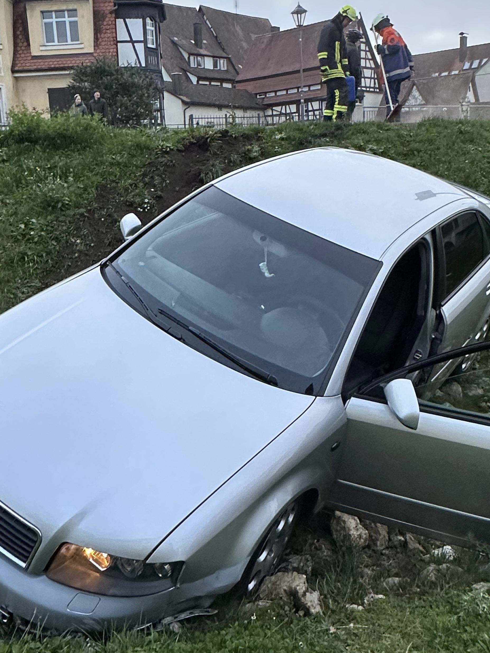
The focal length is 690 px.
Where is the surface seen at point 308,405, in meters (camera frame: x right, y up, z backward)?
(0.29, -0.36, -3.17)

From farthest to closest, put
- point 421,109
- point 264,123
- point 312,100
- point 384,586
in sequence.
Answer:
1. point 312,100
2. point 421,109
3. point 264,123
4. point 384,586

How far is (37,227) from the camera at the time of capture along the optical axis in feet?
22.0

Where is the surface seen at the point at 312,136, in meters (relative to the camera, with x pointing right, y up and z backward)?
(0.92, 2.60, -9.29)

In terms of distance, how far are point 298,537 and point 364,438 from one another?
76 cm

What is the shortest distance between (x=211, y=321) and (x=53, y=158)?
528 centimetres

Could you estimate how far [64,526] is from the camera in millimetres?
2567

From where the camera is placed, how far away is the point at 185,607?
2.70 m

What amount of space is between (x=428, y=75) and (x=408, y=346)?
76.7 m

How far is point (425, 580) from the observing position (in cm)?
348

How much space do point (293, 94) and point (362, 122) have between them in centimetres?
4304

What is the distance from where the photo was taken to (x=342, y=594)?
335 cm

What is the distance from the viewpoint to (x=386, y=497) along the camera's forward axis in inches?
135

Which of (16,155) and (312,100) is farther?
(312,100)

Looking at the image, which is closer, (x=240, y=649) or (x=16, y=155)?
(x=240, y=649)

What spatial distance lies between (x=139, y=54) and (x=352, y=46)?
24538 mm

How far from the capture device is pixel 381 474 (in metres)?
3.40

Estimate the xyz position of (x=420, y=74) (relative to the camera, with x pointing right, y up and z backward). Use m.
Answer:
(19.38, 27.83, -74.43)

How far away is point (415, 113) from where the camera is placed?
49.1ft

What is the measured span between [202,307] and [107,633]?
166 centimetres

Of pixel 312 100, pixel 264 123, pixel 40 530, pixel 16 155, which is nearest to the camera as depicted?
pixel 40 530

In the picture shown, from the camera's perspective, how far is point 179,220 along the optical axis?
436cm

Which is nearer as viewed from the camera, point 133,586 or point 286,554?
point 133,586
